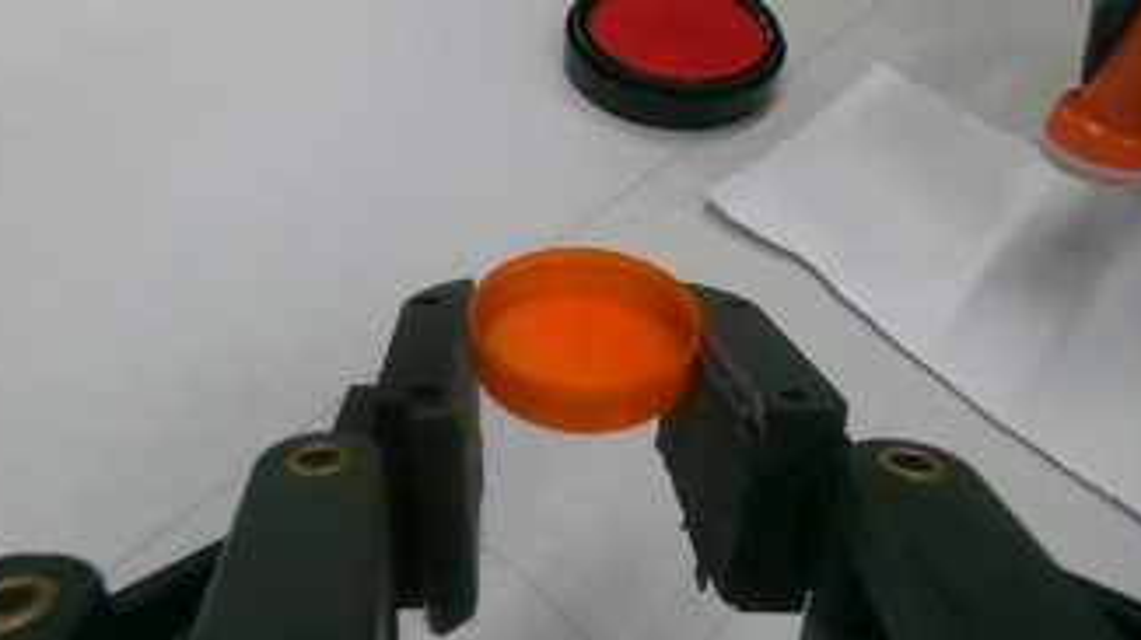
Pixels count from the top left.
Measured from the camera, the stamp is 16.3 cm away.
The range from the camera to the shallow orange cap is 10.3 cm.
A gripper closing on the shallow orange cap needs an opening of about 3.0 cm.
The paper sits 19.7 cm from the camera.
